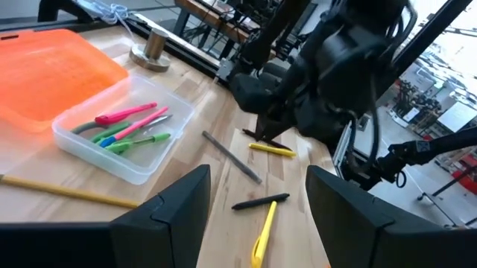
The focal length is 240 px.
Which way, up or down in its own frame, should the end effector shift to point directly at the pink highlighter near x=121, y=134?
Move the gripper down.
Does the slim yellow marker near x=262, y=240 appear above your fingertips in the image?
No.
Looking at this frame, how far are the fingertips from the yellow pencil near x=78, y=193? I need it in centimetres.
The yellow pencil near x=78, y=193 is 24.8cm away.
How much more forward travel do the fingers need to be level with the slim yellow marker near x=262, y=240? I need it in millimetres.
Around 174mm forward.
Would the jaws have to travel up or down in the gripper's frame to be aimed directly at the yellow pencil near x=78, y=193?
Shift down.
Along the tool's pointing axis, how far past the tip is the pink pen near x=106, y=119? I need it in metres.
Around 0.239m forward.
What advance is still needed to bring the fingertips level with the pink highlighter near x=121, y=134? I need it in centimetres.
Still 22.2cm.
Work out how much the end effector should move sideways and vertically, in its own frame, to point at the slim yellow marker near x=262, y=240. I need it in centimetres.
You'd move 2.1cm to the right and 20.2cm down.
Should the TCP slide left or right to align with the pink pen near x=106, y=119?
Looks like left.
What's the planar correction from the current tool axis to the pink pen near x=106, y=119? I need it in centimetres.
Go 20.5cm to the left and 4.1cm down.
